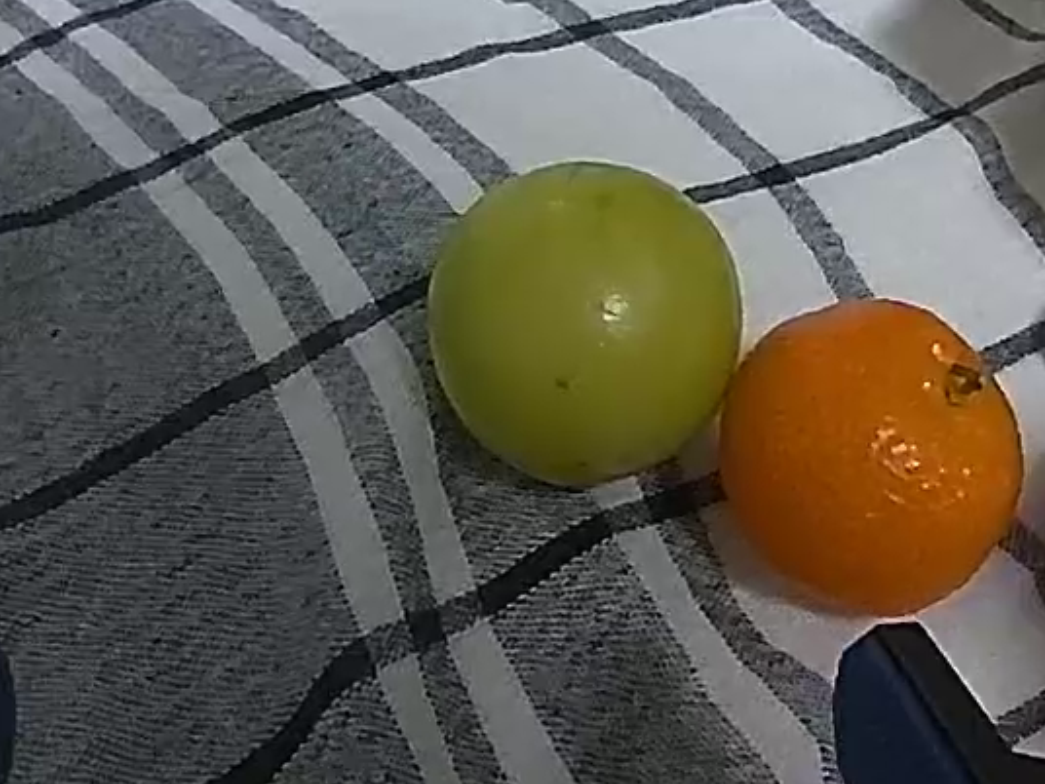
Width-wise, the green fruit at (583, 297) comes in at 4.6 cm.
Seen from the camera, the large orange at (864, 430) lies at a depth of 15.5 cm.
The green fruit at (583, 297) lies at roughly 16.7 cm from the camera.
